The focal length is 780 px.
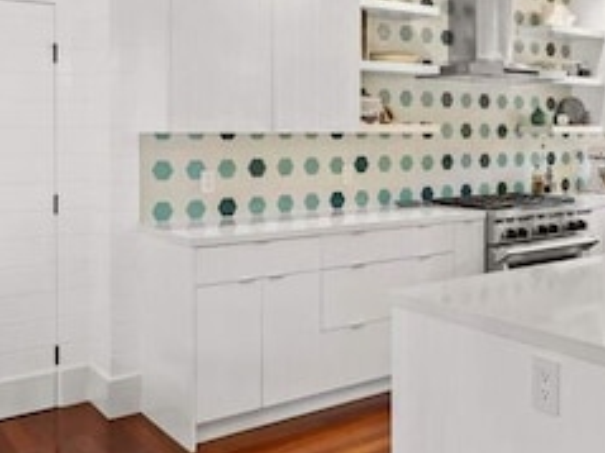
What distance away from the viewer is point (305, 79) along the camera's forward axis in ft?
13.4

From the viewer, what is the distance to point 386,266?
13.2 ft

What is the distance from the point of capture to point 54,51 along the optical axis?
13.3 ft

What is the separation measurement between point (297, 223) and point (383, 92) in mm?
1230

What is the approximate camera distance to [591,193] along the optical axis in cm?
546

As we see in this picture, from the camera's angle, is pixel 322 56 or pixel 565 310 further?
pixel 322 56

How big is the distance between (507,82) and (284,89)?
68.6 inches

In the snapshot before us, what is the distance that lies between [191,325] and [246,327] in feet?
0.88

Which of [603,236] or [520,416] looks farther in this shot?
[603,236]

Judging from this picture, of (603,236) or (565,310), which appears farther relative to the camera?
(603,236)

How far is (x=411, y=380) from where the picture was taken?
7.06 feet

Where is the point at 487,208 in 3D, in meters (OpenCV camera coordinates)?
(1.07, -0.11, 4.38)

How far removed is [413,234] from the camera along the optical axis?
161 inches

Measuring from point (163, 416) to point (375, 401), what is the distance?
3.45ft

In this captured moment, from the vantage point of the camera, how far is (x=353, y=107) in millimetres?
4260

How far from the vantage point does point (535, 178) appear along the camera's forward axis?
550 cm

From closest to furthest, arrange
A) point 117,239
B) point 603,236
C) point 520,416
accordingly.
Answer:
point 520,416 → point 117,239 → point 603,236

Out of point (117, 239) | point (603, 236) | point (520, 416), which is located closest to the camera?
point (520, 416)

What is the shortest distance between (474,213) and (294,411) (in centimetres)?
142

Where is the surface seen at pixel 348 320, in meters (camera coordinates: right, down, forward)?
(0.25, 0.45, 3.96)

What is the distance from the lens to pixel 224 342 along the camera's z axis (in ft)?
11.8

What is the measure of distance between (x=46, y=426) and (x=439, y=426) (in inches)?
98.8

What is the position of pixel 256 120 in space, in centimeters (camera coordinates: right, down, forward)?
(-21, -54, 395)
